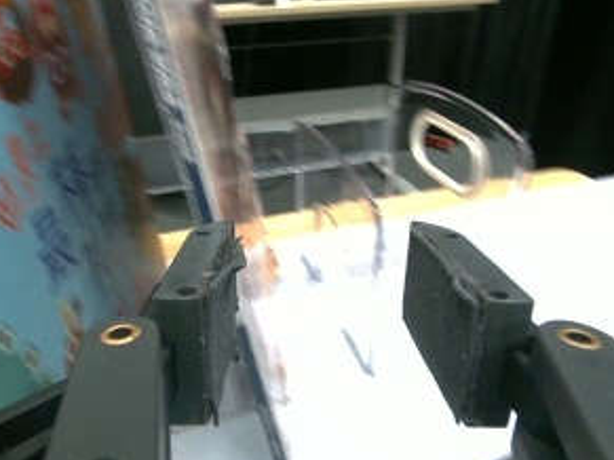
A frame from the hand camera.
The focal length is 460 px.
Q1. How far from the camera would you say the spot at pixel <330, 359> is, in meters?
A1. 0.299 meters

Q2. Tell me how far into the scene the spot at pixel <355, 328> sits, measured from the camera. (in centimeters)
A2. 32.3 centimeters

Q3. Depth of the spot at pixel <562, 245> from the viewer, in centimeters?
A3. 41.2 centimeters

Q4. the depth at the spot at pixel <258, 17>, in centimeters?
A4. 131.8 centimeters

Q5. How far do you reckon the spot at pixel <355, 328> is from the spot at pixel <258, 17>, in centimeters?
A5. 121.8 centimeters

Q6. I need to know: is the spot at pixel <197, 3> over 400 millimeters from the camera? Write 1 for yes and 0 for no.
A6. 0

